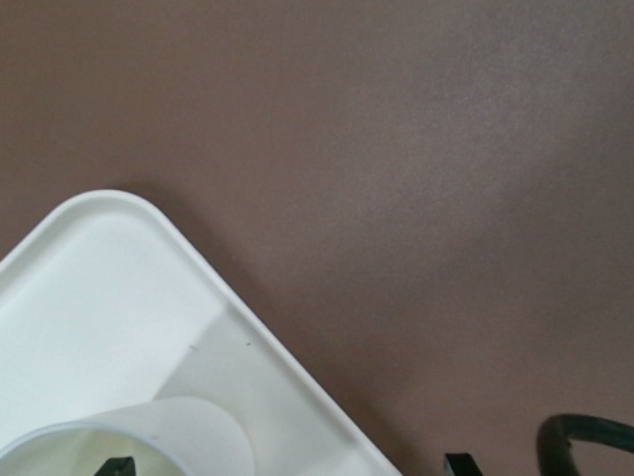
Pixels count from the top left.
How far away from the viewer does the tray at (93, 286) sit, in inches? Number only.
8.6
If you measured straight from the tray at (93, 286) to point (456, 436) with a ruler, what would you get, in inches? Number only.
6.4
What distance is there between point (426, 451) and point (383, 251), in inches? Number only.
3.3
